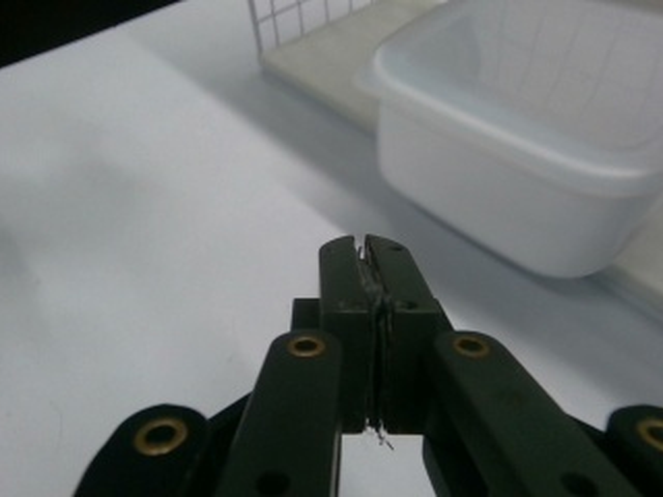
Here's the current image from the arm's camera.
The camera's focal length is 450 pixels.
Q1. Need the closer of the surface at (361,315) and the surface at (164,83) to the camera.
A1. Of the surface at (361,315) and the surface at (164,83), nearest the camera position is the surface at (361,315).

Q2. Give me the range from the camera to the surface at (562,375). I need it in meters.
A2. The surface at (562,375) is at a depth of 0.181 metres.

Q3. From the camera, how far is the surface at (595,421) in meters?
A3. The camera's distance to the surface at (595,421) comes out to 0.169 metres.

